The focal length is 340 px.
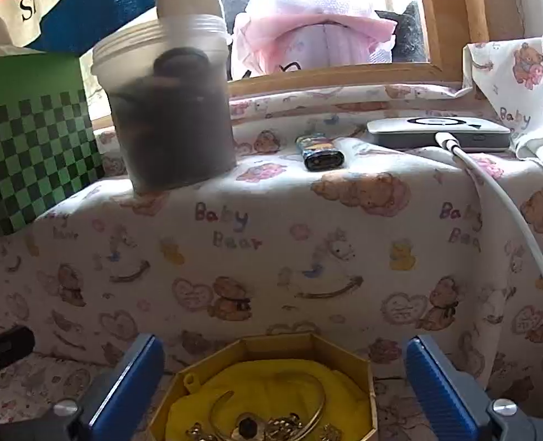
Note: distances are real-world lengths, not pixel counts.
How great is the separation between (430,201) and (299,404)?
0.14 m

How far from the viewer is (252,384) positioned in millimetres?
197

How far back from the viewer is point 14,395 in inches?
8.61

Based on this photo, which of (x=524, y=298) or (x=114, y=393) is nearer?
(x=114, y=393)

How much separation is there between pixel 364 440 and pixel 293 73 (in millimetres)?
305

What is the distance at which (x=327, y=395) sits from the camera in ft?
0.56

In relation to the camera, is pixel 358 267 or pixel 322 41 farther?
pixel 322 41

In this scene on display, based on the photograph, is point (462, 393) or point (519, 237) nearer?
point (462, 393)

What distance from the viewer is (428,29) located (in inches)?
10.64

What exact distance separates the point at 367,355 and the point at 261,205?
0.402ft

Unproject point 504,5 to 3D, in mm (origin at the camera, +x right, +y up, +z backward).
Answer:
(199, 195, -200)

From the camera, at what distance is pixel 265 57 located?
1.157 feet

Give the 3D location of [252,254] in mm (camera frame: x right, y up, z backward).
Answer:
(-10, -19, -186)

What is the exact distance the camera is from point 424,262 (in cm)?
17.5

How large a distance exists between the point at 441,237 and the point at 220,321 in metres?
0.15

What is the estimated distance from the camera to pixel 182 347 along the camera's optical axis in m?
0.23

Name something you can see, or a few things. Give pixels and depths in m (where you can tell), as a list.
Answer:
- lighter (322, 152): 0.188 m
- gold octagonal box (272, 431): 0.162 m
- white cable (442, 138)

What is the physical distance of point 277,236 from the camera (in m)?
0.18
